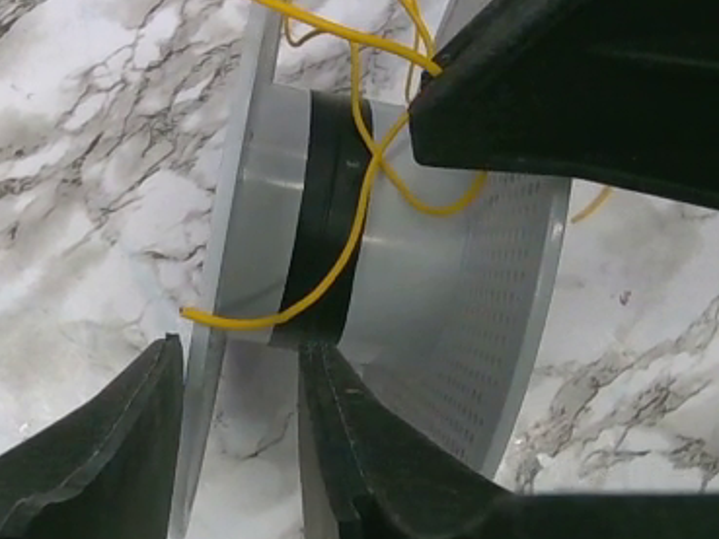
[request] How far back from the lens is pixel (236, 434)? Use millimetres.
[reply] 323
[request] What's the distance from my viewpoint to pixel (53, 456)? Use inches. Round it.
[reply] 3
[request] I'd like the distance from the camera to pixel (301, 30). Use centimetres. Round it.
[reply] 36
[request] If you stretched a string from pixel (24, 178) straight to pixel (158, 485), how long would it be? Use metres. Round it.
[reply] 0.26
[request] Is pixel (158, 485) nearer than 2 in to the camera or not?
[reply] No
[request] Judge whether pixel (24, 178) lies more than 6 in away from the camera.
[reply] Yes
